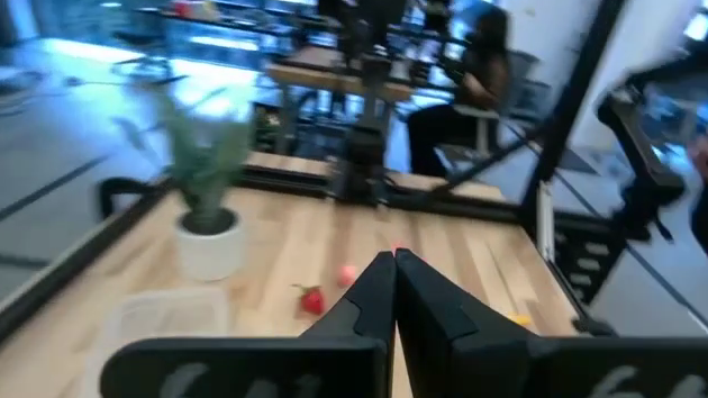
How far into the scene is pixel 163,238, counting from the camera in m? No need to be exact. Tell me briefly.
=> From where the picture was taken, pixel 163,238 is about 0.6 m away.
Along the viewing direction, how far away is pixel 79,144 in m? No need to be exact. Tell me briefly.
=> From the lens, pixel 79,144 is about 2.6 m away.
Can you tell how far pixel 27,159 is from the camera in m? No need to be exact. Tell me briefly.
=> The z-distance from the camera to pixel 27,159 is 2.3 m.
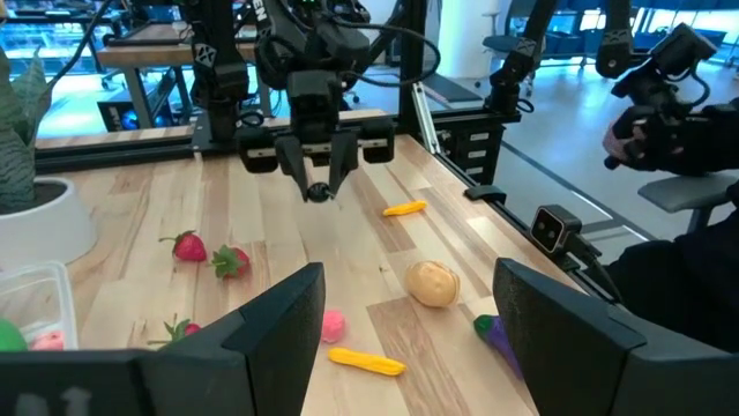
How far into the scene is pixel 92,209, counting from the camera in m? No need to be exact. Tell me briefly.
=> From where the picture was taken, pixel 92,209 is about 0.5 m away.
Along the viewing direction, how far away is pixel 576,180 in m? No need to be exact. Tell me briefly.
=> From the lens, pixel 576,180 is about 2.5 m away.
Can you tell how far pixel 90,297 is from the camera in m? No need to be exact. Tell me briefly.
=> The z-distance from the camera to pixel 90,297 is 0.4 m.
